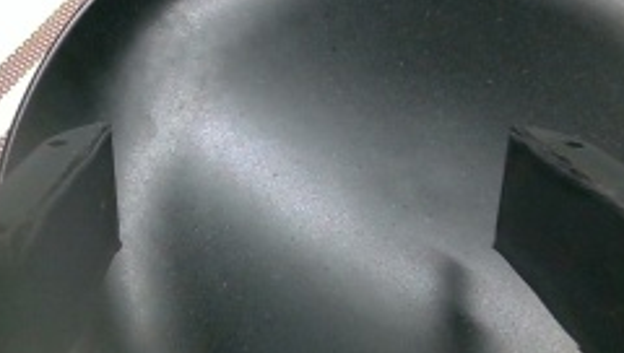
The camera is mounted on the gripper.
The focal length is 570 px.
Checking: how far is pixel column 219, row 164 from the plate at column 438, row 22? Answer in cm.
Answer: 7.6
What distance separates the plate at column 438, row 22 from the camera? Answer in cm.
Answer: 16.7
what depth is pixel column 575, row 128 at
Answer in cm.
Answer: 15.2
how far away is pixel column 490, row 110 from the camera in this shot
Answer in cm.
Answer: 15.6
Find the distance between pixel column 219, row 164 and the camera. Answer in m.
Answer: 0.155
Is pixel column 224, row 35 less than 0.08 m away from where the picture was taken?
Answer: No.
